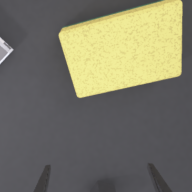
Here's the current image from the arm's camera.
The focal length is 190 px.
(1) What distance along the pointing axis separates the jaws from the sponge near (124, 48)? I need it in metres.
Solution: 0.054 m
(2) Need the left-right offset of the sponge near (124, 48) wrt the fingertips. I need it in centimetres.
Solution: 2.2 cm right
